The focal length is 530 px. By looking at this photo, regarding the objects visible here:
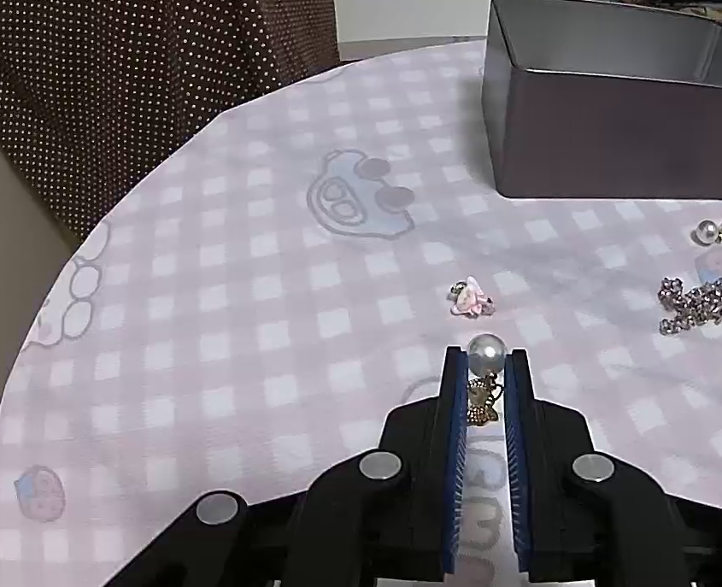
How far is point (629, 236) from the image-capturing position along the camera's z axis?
0.215m

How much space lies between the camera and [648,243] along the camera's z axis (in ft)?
0.695

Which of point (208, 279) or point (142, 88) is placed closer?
point (208, 279)

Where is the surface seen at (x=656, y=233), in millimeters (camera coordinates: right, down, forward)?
(136, -26, 214)

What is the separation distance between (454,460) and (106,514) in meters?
0.140

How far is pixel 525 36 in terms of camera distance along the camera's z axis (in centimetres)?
25.6

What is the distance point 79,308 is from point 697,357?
26.4 cm

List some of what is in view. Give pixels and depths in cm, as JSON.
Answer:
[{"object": "pearl earring", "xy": [484, 356], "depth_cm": 13.5}]

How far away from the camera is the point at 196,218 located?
9.69 inches

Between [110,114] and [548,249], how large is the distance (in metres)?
0.652

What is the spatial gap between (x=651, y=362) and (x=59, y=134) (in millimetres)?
814

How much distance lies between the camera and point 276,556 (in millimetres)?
76

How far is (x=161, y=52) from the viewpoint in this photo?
1.866 ft

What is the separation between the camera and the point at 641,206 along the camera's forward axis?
0.744 feet

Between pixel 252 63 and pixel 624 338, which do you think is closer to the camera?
pixel 624 338

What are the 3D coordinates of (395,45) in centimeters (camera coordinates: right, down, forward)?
(5.6, -52.1, 102.6)

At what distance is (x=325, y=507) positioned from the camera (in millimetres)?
76
